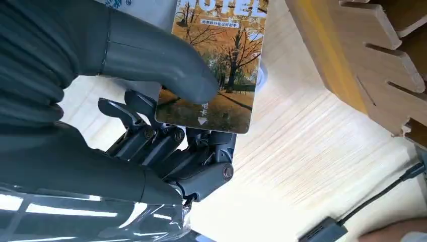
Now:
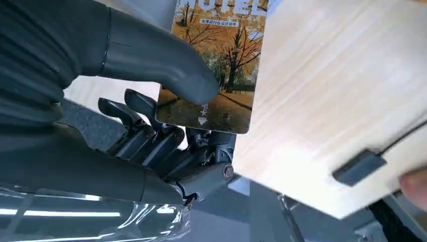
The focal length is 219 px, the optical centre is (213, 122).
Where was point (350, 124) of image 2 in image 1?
[314, 193]
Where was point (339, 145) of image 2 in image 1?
[304, 212]
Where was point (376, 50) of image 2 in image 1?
[334, 133]
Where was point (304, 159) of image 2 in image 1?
[272, 223]
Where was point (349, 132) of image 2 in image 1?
[313, 200]
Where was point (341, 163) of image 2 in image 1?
[306, 230]
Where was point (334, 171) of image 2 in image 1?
[300, 237]
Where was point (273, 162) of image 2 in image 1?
[242, 225]
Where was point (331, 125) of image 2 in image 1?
[297, 193]
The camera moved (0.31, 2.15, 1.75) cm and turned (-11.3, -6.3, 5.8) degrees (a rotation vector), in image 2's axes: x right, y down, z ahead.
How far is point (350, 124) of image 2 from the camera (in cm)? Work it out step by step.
Match in image 1: (314, 193)
Lens distortion: small
Corrected for the turn = (314, 193) rotated by (11.3, 6.3, -5.8) degrees = (345, 139)
Shift in y = 139 - 124 = 15 px
Pixels from centre = 139 - 122 = 17 px
Depth = (focal length * move down - pixels from centre * move ahead) / shift = (219 * 2.15 - 17 * 1.75) / 15 = (470.85 - 29.75) / 15 = 441.1 / 15 = 29.4 cm
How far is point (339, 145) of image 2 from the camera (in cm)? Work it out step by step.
Match in image 1: (304, 212)
Lens distortion: small
Corrected for the turn = (304, 212) rotated by (11.3, 6.3, -5.8) degrees = (334, 158)
Shift in y = 158 - 145 = 13 px
Pixels from centre = 158 - 122 = 36 px
Depth = (focal length * move down - pixels from centre * move ahead) / shift = (219 * 2.15 - 36 * 1.75) / 13 = (470.85 - 63) / 13 = 407.85 / 13 = 31.4 cm
